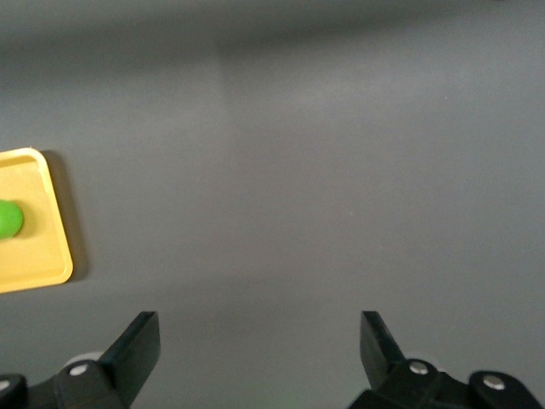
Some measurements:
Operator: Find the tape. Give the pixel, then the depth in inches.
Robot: no tape visible
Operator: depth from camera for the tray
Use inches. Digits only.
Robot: 27.3
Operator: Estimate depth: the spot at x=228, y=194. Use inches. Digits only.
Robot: 25.7
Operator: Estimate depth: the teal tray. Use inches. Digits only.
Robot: can't see any teal tray
